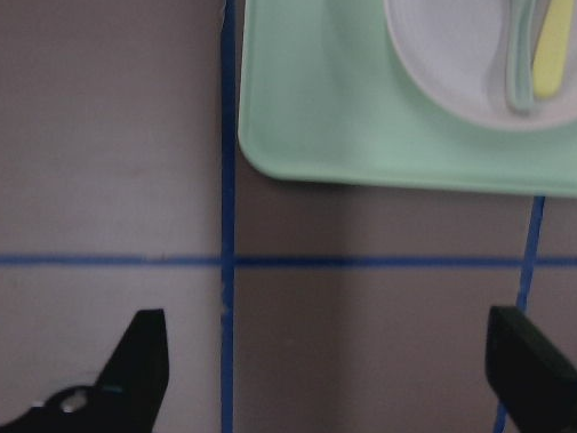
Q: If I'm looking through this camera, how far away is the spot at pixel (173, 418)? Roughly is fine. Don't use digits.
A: forty-five centimetres
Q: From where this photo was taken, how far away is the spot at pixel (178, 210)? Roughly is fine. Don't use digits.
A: thirty-nine centimetres
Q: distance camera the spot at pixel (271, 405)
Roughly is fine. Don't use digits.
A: forty-five centimetres
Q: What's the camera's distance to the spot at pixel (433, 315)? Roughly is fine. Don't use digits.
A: forty-three centimetres
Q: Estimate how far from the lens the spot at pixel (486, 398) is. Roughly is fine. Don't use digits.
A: forty-six centimetres
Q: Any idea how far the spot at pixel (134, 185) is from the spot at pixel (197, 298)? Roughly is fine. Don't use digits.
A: ten centimetres
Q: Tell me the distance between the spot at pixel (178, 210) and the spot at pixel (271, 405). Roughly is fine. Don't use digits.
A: eighteen centimetres
